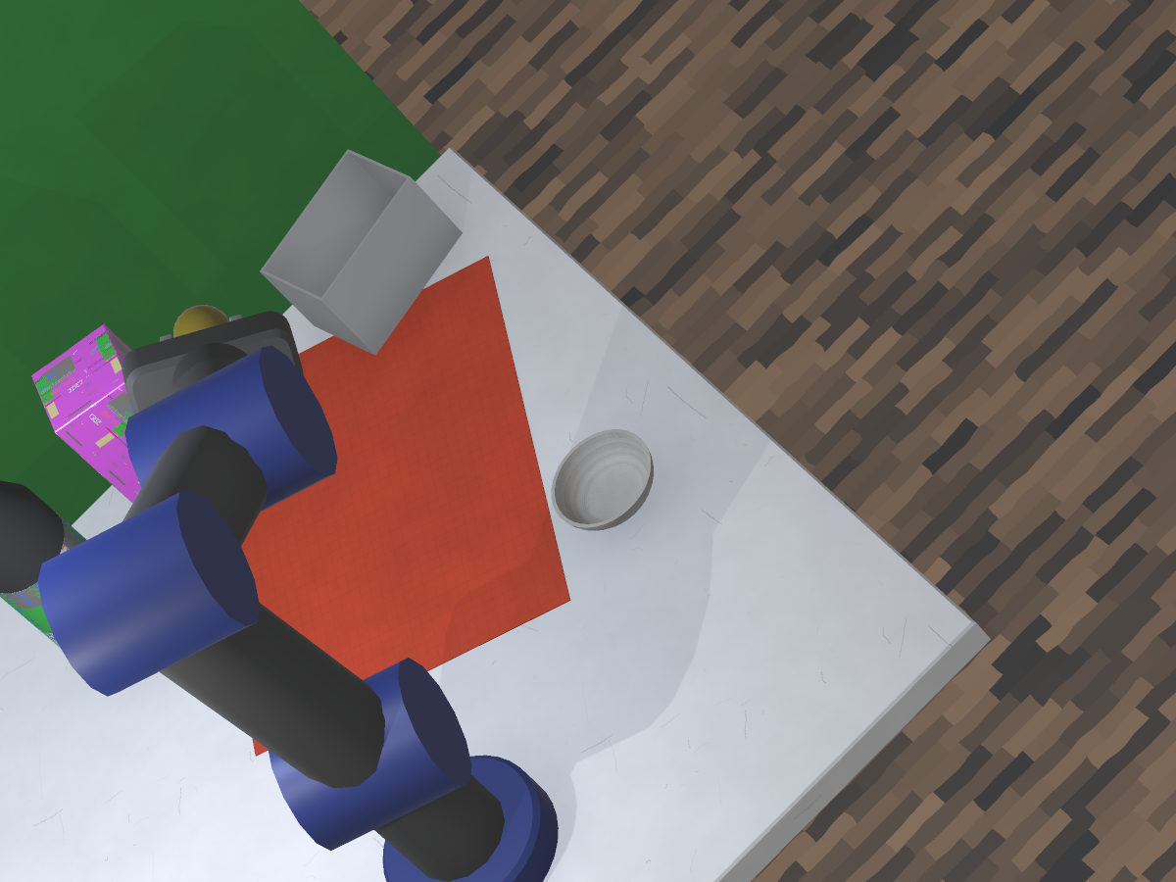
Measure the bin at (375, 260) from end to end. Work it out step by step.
True span ≈ 11.3 cm
Endpoints: (303, 209), (420, 292)
Span in the image = √((420 − 303)² + (292 − 209)²) = 143 px
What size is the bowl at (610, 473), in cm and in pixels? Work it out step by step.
True span ≈ 8.4 cm
Endpoints: (564, 520), (643, 441)
Span in the image = √((643 − 564)² + (520 − 441)²) = 112 px
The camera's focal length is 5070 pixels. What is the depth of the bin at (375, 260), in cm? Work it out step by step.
Depth = focal length × true span ÷ span in the image = 5070 × 11.3 ÷ 143 = 400.6 cm
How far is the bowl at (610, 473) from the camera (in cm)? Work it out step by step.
Depth = focal length × true span ÷ span in the image = 5070 × 8.4 ÷ 112 = 380.2 cm
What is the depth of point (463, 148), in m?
4.962
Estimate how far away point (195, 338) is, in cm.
357.9
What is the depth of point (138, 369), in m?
3.555
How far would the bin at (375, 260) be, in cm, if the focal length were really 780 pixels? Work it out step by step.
Depth = focal length × true span ÷ span in the image = 780 × 11.3 ÷ 143 = 61.6 cm
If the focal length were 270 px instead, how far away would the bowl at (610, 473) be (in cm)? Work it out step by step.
Depth = focal length × true span ÷ span in the image = 270 × 8.4 ÷ 112 = 20.2 cm
